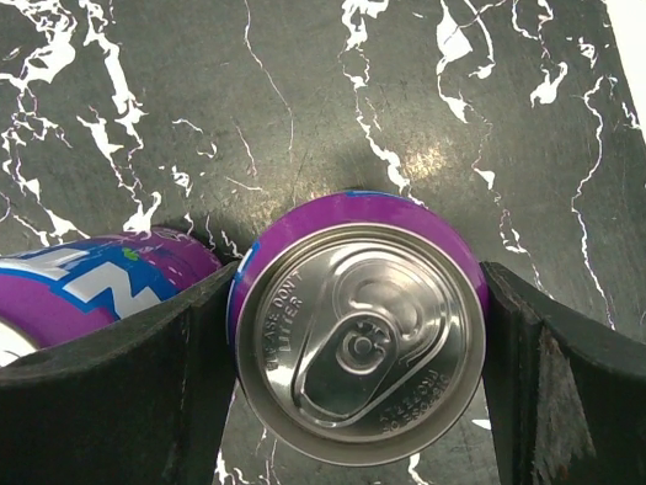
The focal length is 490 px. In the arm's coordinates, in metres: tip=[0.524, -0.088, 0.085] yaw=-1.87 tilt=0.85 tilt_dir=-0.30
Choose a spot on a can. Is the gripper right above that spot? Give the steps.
Can: pixel (358, 297)
Going straight down, the gripper lands at: (364, 270)
Error right in the picture ≈ -0.001 m
Error up in the picture ≈ 0.000 m
Picture right, in the arm's axes = (cos(yaw), sin(yaw)) = (cos(-1.87), sin(-1.87)) = (-0.295, -0.956)
Picture up, in the arm's axes = (-sin(yaw), cos(yaw)) = (0.956, -0.295)
Move = error right × picture right + error up × picture up = -0.001 × (-0.295, -0.956) + 0.000 × (0.956, -0.295) = (0.000, 0.001) m
Goal = tip + move = (0.524, -0.088) + (0.000, 0.001) = (0.524, -0.087) m
Length of the move = √(0.000² + 0.001²) = 0.001 m
Lined up (within 0.02 m)? 0.001 < 0.02, so yes
